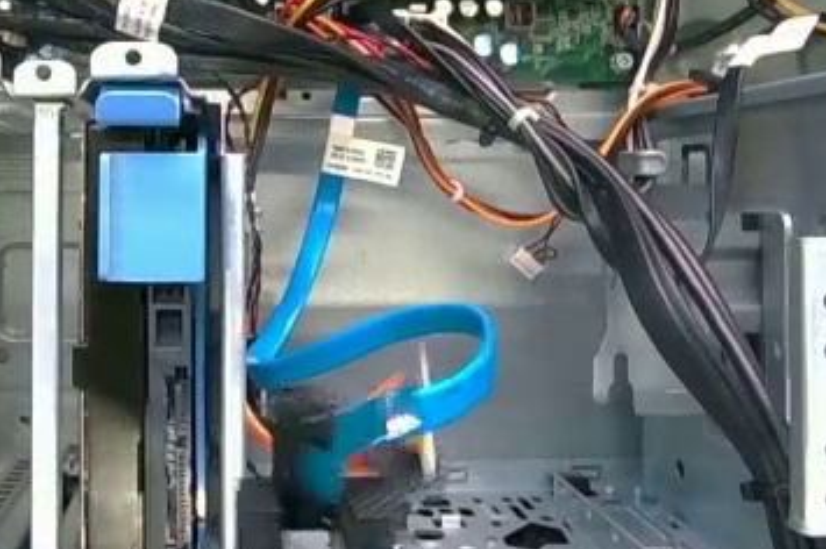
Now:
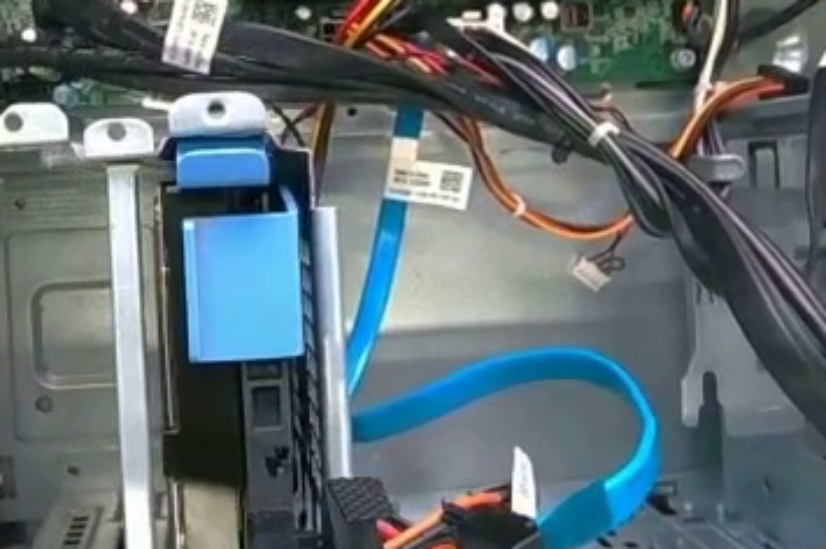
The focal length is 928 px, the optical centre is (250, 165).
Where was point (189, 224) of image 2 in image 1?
[105, 157]
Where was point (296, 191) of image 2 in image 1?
[210, 137]
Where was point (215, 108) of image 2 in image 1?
[132, 54]
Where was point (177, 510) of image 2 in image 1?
[83, 420]
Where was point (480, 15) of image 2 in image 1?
[426, 8]
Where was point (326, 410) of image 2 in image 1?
[224, 336]
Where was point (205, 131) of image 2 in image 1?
[123, 75]
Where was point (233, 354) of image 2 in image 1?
[139, 276]
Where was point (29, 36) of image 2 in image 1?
[4, 6]
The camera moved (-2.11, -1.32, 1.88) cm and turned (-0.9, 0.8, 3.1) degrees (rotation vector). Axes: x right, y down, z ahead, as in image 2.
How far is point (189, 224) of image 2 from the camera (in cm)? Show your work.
Same point in image 1: (105, 157)
Lens distortion: small
Without the rotation = (105, 157) rotated by (0.9, -0.8, -3.1) degrees = (91, 151)
Disparity in x = 91 - 189 = -98 px
Pixels from centre = 91 - 250 = -159 px
Depth = (focal length · move right - pixels from centre · move ahead) / disparity = (928 · (-2.11) - (-159) · 1.88) / (-98) = (-1958.08 - (-298.92)) / (-98) = -1659.16 / (-98) = 16.9 cm
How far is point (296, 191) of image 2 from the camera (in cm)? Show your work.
Same point in image 1: (210, 137)
Lens distortion: small
Without the rotation = (210, 137) rotated by (0.9, -0.8, -3.1) degrees = (195, 125)
Disparity in x = 195 - 296 = -101 px
Pixels from centre = 195 - 250 = -55 px
Depth = (focal length · move right - pixels from centre · move ahead) / disparity = (928 · (-2.11) - (-55) · 1.88) / (-101) = (-1958.08 - (-103.4)) / (-101) = -1854.68 / (-101) = 18.4 cm
